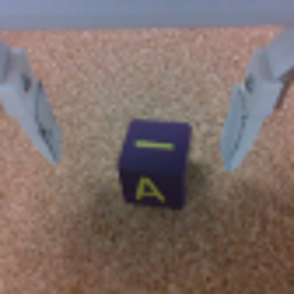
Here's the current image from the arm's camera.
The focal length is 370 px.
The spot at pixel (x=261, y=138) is 0.0cm above the work surface.
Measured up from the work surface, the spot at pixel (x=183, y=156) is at 3.5cm.
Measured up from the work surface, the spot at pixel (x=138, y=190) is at 1.6cm.
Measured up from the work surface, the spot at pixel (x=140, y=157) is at 3.5cm.
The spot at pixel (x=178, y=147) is 3.6cm above the work surface.
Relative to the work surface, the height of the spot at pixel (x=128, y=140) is 3.5cm.
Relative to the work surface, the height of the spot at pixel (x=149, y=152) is 3.5cm.
